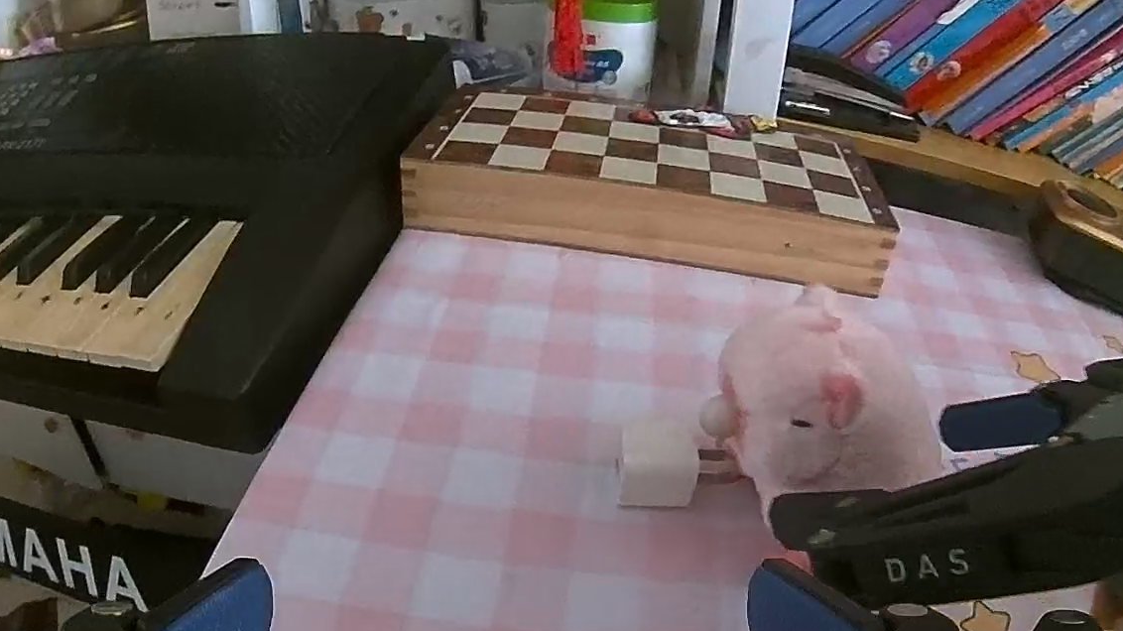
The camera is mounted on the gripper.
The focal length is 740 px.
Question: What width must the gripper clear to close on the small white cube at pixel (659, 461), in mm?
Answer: 30

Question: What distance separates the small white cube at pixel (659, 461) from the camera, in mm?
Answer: 267

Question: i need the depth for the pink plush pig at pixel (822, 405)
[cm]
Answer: 20.3

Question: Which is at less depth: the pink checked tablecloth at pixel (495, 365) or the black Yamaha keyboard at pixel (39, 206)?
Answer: pink checked tablecloth

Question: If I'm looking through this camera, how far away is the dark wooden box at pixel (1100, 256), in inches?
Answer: 15.5

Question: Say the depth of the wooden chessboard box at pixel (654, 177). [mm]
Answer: 395

